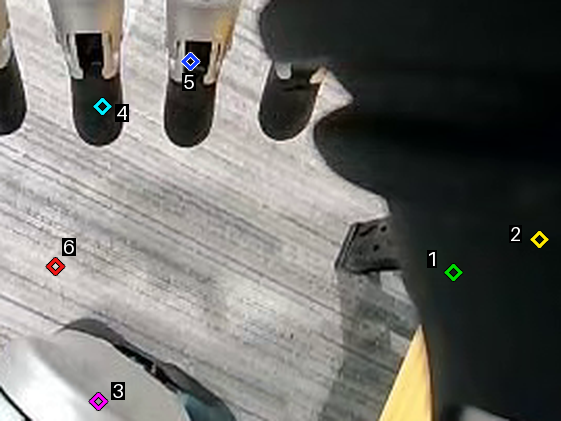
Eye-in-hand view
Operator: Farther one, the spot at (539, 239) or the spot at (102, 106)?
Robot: In this photo, of the spot at (539, 239) and the spot at (102, 106), the more distant one is the spot at (102, 106).
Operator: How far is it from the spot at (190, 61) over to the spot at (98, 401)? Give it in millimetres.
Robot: The direct distance between the spot at (190, 61) and the spot at (98, 401) works out to 120 mm.
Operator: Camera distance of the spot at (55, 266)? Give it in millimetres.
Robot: The camera sees the spot at (55, 266) at a depth of 507 mm.
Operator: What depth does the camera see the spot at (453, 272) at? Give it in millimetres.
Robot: The z-distance from the camera to the spot at (453, 272) is 59 mm.
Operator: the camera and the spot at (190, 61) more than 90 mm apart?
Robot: Yep.
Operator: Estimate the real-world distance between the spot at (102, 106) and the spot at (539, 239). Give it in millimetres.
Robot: In the real scene, the spot at (102, 106) and the spot at (539, 239) are separated by 155 mm, point to point.
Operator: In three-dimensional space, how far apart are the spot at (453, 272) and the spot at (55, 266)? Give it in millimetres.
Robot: The straight-line distance between the spot at (453, 272) and the spot at (55, 266) is 496 mm.
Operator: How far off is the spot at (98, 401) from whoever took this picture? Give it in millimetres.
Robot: The z-distance from the camera to the spot at (98, 401) is 206 mm.
